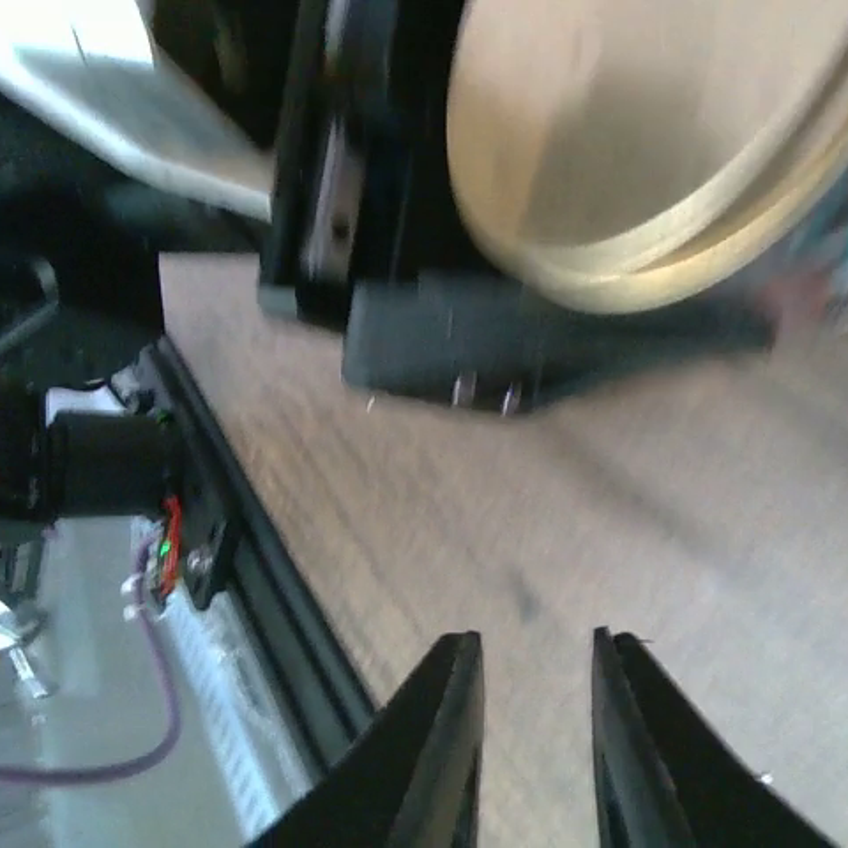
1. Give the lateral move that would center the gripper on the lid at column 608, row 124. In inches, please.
Right by 0.4 inches.
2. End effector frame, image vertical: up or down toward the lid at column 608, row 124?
Up.
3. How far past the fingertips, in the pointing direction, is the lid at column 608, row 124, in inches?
1.6 inches.
